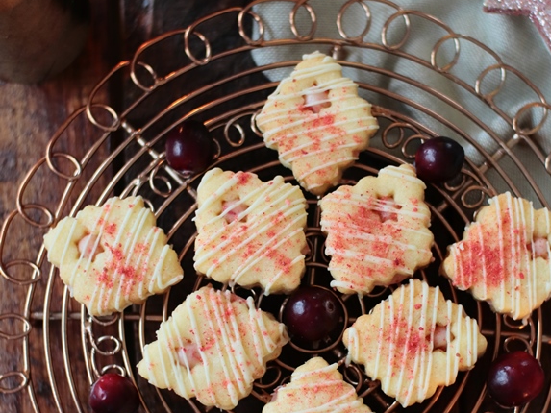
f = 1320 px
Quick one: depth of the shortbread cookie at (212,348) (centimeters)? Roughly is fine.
46 cm, roughly.

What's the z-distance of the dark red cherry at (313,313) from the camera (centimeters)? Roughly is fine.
Roughly 46 cm from the viewpoint.

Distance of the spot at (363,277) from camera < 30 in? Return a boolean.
True

